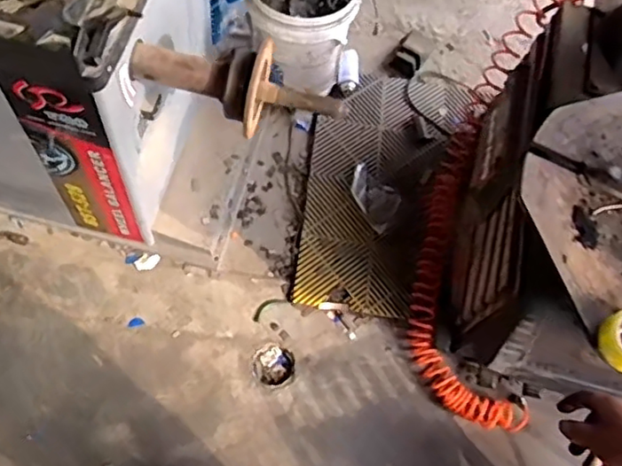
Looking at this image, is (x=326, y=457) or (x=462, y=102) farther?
(x=462, y=102)

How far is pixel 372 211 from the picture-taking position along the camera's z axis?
5.297 feet

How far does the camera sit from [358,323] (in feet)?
5.044

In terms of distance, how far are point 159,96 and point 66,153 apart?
21.2 centimetres

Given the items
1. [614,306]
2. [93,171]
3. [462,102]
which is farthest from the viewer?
[462,102]

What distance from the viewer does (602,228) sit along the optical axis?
103.2 cm

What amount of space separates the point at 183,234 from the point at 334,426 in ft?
1.909

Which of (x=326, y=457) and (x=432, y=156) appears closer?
(x=326, y=457)

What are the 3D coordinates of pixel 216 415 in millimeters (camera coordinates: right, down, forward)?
(-216, 421, 1417)

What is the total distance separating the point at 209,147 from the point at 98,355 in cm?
56.9

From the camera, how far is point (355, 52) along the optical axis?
5.598 ft

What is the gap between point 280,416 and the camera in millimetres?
1443

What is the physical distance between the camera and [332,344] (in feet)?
4.979

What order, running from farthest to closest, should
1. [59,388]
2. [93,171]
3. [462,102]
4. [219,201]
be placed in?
[462,102] > [219,201] > [59,388] > [93,171]

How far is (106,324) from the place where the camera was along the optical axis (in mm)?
1454

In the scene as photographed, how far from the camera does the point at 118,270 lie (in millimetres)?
1501

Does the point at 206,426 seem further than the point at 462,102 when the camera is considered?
No

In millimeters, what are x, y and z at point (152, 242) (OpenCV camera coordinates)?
(-389, 23, 1504)

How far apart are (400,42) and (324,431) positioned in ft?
3.584

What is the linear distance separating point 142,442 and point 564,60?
4.111 ft

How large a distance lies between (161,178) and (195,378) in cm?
47.7

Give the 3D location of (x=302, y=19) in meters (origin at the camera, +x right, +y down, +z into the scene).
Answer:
(-0.021, -0.498, 1.448)

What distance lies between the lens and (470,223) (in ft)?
4.964
